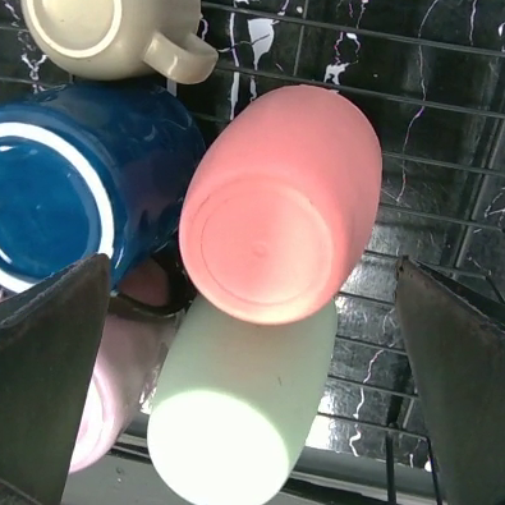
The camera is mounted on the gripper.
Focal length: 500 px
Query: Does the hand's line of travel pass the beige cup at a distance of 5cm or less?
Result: No
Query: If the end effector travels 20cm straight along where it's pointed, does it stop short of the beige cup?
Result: No
